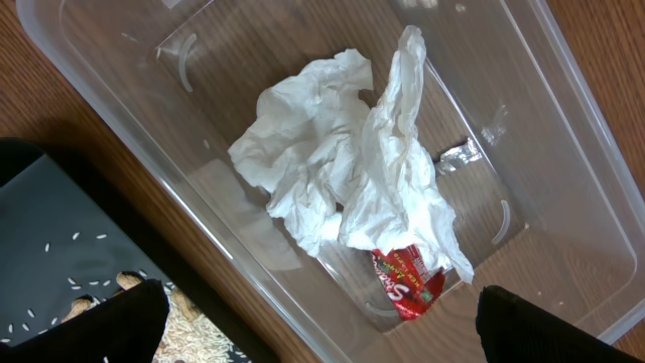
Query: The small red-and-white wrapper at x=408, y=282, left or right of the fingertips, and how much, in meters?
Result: right 0.058 m
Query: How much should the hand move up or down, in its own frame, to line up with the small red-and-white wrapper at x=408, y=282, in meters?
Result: down 0.086 m
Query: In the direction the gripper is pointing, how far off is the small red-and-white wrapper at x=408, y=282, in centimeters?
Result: approximately 9.8 cm
